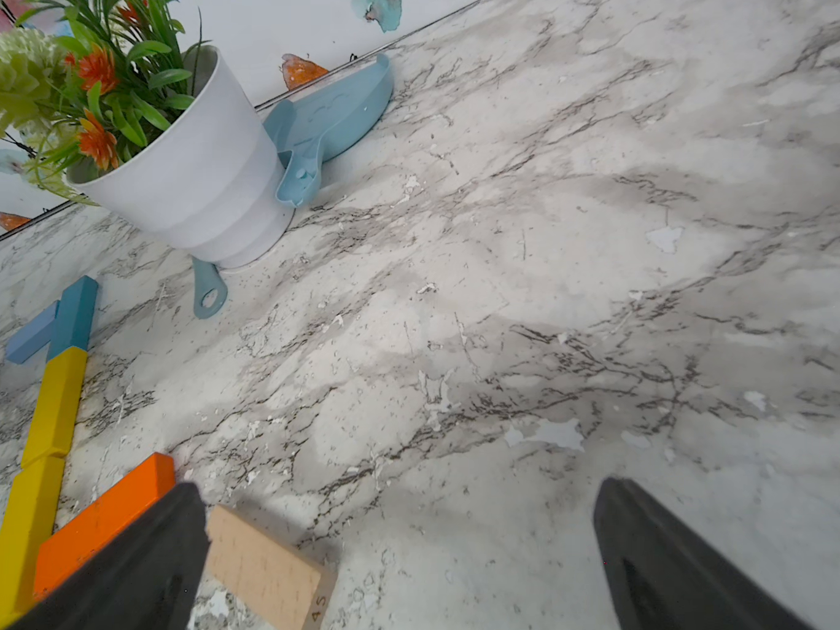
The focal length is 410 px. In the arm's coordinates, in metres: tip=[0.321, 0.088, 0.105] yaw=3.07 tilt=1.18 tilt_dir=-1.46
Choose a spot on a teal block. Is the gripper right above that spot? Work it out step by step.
Teal block: at (74, 315)
Where the gripper would land: (490, 561)
Error right in the image ≈ -0.357 m
Error up in the image ≈ 0.186 m
Image right, in the arm's axes = (cos(yaw), sin(yaw)) = (cos(3.07), sin(3.07)) = (-0.997, 0.072)
Image up, in the arm's axes = (-sin(yaw), cos(yaw)) = (-0.072, -0.997)
Move = error right * image right + error up * image up = -0.357 * (-0.997, 0.072) + 0.186 * (-0.072, -0.997) = (0.343, -0.211) m
Target = tip + move = (0.321, 0.088) + (0.343, -0.211) = (0.664, -0.123) m
Distance to move = sqrt(0.343^2 + (-0.211)^2) = 0.403 m
Lined up (within 0.02 m)? 0.403 >= 0.02, so no
